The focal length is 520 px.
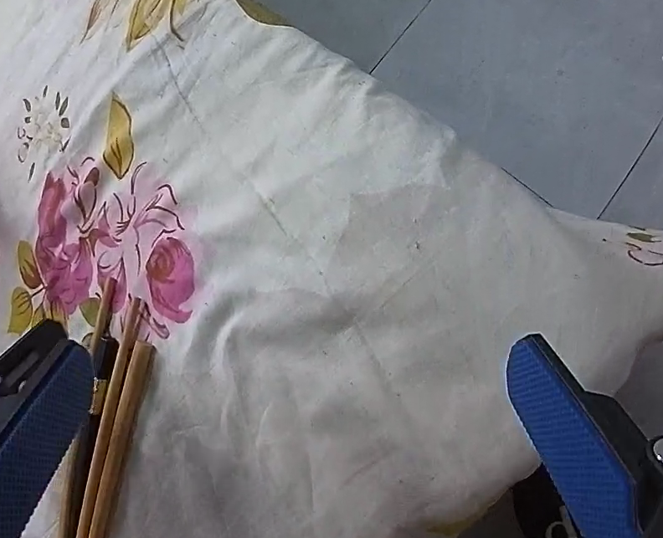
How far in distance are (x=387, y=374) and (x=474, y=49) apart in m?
0.454

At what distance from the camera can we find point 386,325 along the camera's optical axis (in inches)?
7.29

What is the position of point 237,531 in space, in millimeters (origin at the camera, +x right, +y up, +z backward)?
(-38, -114, -199)

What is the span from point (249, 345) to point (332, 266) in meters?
0.049

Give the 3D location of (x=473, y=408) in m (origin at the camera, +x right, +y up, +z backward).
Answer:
(0.049, -0.049, -0.169)

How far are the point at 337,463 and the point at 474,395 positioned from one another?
0.057 meters

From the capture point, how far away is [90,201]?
26.5cm

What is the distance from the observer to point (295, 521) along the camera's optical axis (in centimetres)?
18.9

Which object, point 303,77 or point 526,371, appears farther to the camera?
point 303,77

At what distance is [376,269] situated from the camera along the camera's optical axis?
189 millimetres

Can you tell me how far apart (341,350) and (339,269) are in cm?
3.1

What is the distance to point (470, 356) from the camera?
0.172 metres

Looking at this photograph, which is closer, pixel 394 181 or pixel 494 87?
pixel 394 181

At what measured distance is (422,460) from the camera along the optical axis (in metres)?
0.174

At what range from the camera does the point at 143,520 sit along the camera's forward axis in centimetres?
22.0

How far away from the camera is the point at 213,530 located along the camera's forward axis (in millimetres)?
204

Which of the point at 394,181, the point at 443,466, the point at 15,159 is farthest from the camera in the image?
the point at 15,159

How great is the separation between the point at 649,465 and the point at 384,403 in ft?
0.389

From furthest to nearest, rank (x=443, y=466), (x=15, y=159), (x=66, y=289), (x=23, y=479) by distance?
(x=15, y=159) → (x=66, y=289) → (x=443, y=466) → (x=23, y=479)

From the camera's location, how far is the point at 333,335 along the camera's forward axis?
0.193 meters

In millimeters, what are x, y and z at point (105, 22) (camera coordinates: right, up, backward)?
(-149, 160, -288)

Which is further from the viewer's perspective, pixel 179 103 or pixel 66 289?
pixel 66 289

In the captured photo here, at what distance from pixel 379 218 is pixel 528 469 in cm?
10.8
